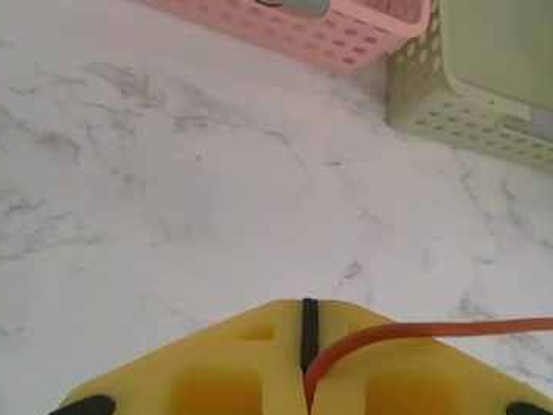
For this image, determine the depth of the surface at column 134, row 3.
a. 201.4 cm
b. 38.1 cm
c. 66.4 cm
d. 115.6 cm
b
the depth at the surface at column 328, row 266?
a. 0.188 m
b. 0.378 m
b
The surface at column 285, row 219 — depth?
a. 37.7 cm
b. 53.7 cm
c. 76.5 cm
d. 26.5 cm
a
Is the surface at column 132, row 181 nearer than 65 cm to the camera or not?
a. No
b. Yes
b
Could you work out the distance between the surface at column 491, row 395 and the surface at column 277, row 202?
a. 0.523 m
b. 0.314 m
b
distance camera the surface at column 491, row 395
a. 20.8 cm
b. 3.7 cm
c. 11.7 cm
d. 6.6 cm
d
